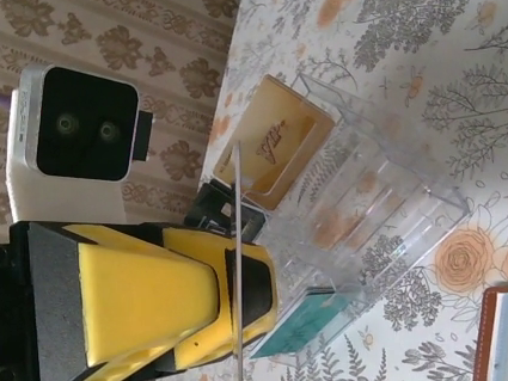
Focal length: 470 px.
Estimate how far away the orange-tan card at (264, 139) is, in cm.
33.3
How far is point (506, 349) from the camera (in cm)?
23.7
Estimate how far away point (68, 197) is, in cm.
18.9
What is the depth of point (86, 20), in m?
0.698
